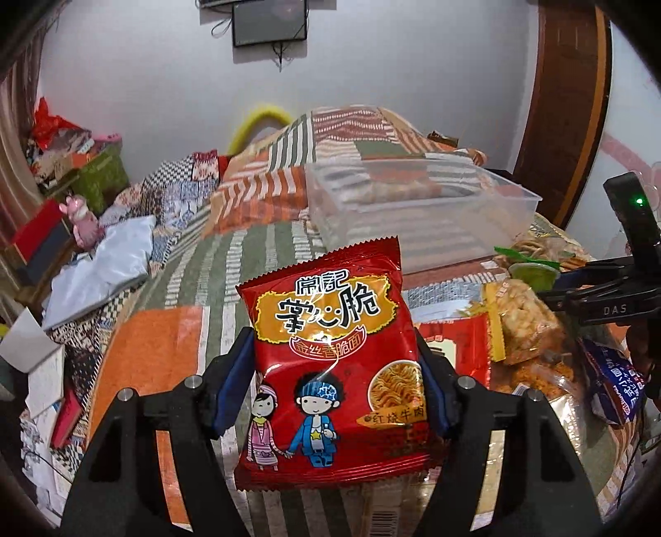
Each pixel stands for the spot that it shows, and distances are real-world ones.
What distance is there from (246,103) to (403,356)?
1.559 metres

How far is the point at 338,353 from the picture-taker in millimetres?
97

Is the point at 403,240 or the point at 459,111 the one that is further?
the point at 459,111

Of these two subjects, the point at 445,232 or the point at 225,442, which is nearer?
the point at 225,442

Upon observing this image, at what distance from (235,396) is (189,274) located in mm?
185

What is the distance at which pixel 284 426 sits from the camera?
0.260ft

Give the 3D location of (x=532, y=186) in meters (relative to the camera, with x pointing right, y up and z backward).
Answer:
(1.741, 0.697, -1.611)

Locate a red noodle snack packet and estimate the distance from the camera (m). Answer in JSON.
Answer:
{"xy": [331, 364], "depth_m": 0.094}

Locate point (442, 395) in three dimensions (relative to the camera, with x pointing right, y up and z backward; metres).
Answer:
(0.036, -0.042, -0.069)

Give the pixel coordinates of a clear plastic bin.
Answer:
(417,207)

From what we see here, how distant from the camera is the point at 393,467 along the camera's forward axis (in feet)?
0.223

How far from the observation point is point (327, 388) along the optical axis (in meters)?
0.088

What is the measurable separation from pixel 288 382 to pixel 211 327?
0.431ft

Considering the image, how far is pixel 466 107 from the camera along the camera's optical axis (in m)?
1.424

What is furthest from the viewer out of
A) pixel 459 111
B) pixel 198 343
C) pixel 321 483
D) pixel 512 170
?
pixel 512 170

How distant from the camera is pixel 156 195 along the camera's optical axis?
0.735m

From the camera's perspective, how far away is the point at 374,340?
9.8 centimetres

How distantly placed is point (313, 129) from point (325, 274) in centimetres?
55.2

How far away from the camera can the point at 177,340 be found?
0.582 feet

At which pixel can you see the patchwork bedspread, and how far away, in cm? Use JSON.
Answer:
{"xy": [174, 339], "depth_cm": 17.7}
